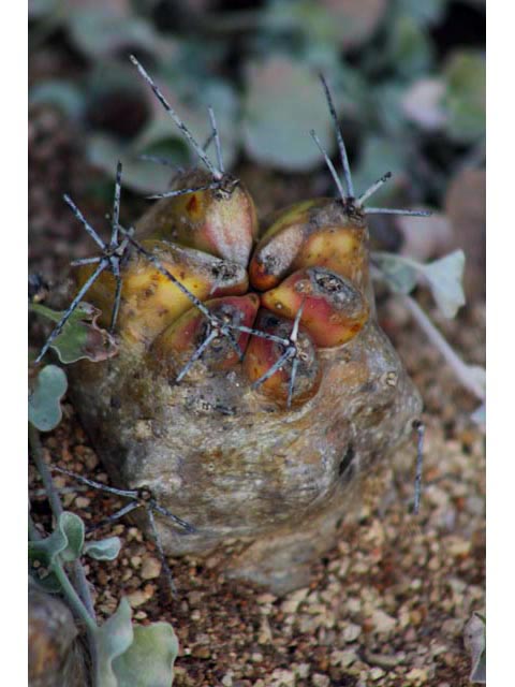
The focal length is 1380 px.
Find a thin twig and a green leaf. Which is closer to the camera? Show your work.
Thin twig: at (57, 512), depth ≈ 20.4 cm
Green leaf: at (284, 115), depth ≈ 29.1 cm
Comparison: 20.4 < 29.1
Closer to the camera: thin twig
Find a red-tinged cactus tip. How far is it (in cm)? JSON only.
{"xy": [321, 305], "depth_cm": 19.8}
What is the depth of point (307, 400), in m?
0.202
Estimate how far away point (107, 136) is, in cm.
27.6
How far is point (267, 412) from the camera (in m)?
0.201
